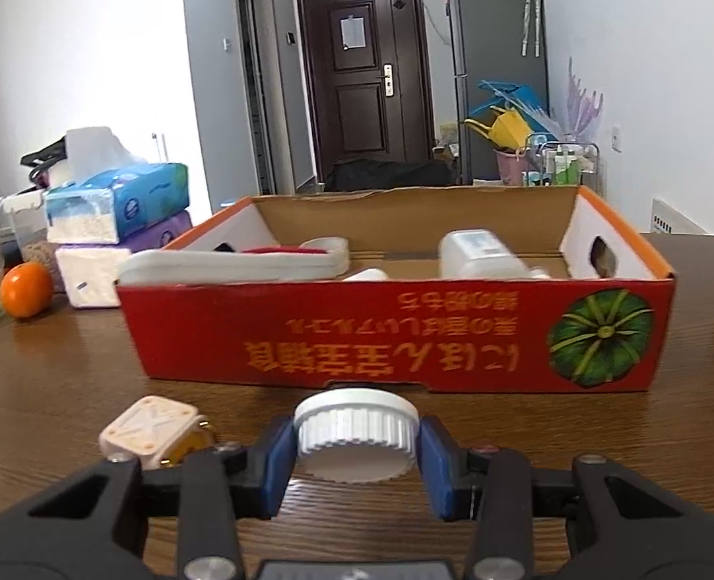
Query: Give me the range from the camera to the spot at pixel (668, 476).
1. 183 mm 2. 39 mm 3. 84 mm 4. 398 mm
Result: 1.
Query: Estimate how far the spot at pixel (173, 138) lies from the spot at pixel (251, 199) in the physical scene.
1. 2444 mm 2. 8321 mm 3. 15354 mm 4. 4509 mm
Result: 1.
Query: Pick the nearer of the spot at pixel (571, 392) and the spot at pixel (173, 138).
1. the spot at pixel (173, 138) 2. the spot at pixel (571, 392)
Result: 2.
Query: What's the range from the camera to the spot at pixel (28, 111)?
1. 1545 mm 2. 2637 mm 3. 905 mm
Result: 2.
